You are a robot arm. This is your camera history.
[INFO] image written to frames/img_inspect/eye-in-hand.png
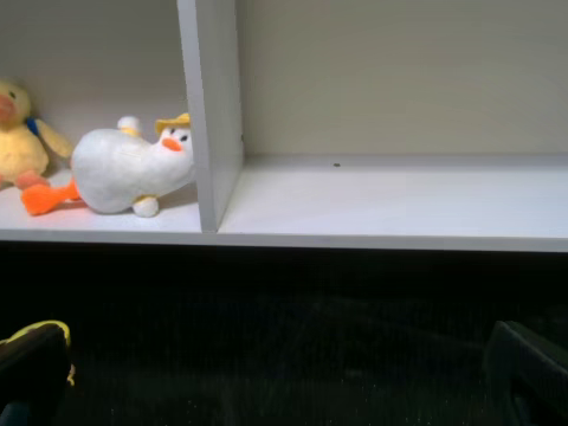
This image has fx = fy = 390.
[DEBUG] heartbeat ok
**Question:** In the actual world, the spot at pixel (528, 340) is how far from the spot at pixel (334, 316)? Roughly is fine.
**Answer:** 28 cm

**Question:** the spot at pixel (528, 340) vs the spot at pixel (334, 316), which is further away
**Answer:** the spot at pixel (334, 316)

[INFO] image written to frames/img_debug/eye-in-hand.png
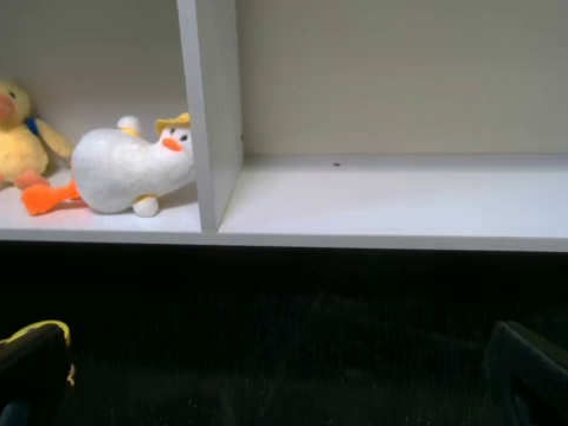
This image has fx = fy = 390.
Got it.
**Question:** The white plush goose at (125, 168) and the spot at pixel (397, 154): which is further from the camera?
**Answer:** the spot at pixel (397, 154)

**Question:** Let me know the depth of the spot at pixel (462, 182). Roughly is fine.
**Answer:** 41 cm

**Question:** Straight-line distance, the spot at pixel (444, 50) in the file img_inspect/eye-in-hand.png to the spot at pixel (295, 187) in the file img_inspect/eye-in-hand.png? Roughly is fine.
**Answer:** 23 cm

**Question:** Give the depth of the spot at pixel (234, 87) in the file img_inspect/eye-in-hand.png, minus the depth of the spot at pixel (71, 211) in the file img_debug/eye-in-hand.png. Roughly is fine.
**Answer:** 6 cm

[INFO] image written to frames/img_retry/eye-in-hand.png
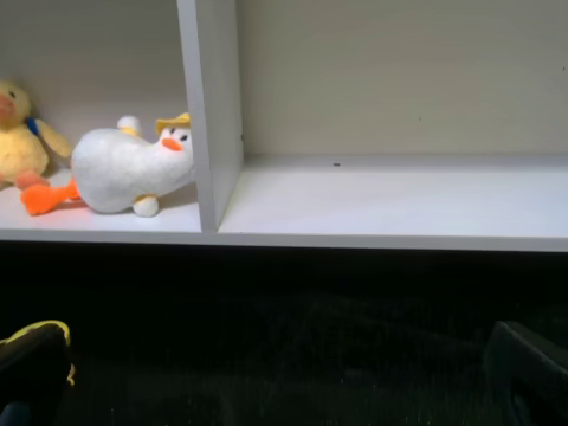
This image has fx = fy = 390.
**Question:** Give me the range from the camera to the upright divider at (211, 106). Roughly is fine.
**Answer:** 30 cm

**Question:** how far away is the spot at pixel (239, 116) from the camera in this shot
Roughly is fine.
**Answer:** 44 cm

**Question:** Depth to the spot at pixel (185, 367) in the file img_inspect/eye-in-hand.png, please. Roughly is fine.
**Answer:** 31 cm

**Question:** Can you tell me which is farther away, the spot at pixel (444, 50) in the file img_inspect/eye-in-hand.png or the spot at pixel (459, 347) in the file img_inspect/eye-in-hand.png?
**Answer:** the spot at pixel (444, 50) in the file img_inspect/eye-in-hand.png

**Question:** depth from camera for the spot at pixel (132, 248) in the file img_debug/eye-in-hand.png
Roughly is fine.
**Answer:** 46 cm

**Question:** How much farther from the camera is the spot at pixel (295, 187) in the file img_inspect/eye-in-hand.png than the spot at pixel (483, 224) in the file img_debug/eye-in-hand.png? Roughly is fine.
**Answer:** 7 cm

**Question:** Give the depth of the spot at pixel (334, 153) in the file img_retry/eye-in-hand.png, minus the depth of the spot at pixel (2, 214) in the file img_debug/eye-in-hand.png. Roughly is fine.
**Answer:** 15 cm

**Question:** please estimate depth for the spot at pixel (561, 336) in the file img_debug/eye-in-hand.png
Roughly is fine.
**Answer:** 34 cm

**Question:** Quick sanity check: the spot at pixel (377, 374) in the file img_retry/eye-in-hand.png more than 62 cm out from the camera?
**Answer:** nope

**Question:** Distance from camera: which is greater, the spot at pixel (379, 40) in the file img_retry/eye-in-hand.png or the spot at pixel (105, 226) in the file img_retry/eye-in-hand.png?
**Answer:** the spot at pixel (379, 40) in the file img_retry/eye-in-hand.png

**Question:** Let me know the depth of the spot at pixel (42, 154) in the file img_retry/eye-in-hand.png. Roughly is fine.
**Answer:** 42 cm

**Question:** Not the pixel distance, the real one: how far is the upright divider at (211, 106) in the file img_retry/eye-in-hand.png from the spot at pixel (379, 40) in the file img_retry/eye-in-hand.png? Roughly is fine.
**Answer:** 24 cm

